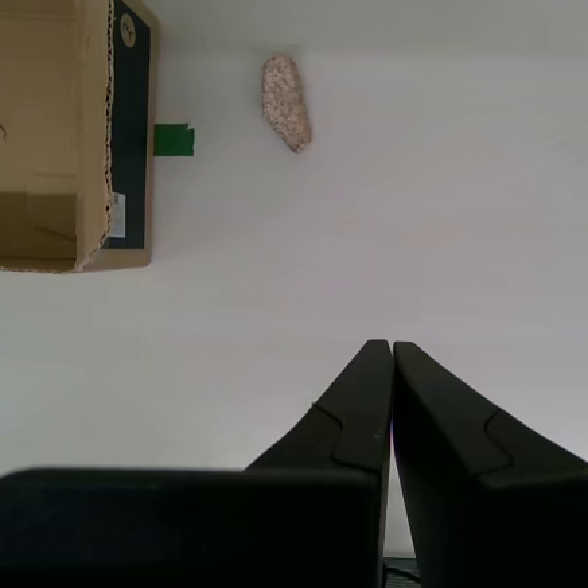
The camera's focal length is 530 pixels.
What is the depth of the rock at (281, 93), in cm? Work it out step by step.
Real span ~ 7.1 cm
Endpoints: (274, 56), (293, 151)
Span in pixels = sqrt((293 - 274)**2 + (151 - 56)**2) = 97 px
Distance from the camera = focal length * real span / span in pixels = 530 * 7.1 / 97 = 38.8 cm
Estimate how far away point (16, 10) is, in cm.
38.3
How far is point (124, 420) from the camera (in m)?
0.414
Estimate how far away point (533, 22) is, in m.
0.387
